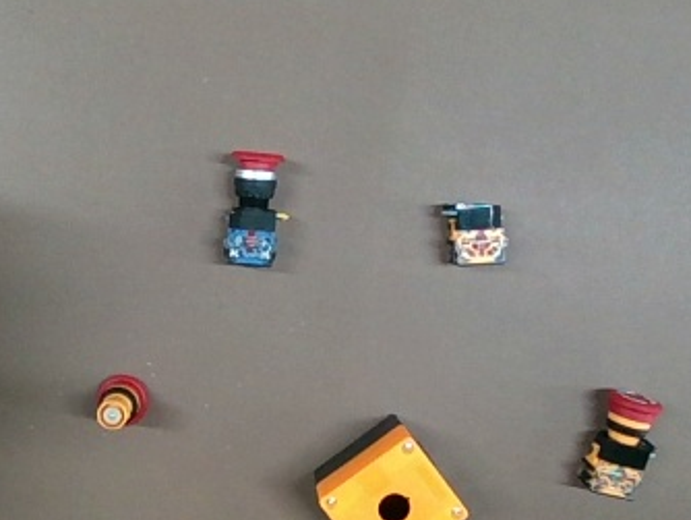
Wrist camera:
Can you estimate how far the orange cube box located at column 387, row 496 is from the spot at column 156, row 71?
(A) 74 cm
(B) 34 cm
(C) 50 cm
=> (B)
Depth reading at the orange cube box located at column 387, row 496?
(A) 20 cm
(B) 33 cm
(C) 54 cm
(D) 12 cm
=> (C)
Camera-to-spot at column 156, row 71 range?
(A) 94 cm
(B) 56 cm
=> (B)
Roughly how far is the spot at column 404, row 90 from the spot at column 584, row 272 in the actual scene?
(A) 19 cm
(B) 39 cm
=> (A)
